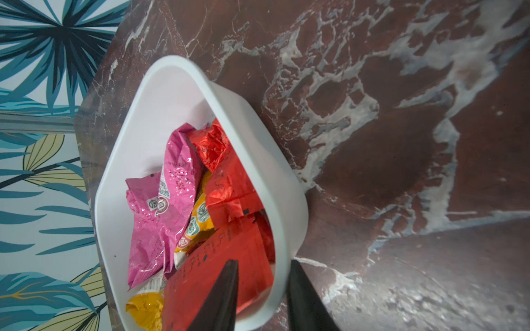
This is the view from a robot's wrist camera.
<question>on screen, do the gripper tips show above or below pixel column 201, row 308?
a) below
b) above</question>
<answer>b) above</answer>
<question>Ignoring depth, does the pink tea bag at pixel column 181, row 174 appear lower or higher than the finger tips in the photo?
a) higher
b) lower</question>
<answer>a) higher</answer>
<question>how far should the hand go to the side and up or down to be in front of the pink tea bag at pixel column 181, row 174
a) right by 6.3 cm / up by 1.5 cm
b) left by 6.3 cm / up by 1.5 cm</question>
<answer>b) left by 6.3 cm / up by 1.5 cm</answer>
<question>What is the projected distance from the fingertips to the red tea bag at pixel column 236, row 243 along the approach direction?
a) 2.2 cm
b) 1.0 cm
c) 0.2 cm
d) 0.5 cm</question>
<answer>a) 2.2 cm</answer>
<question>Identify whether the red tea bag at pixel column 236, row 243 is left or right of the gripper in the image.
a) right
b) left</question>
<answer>b) left</answer>
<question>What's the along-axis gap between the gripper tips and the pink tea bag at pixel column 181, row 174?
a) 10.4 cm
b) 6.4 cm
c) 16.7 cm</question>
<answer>b) 6.4 cm</answer>
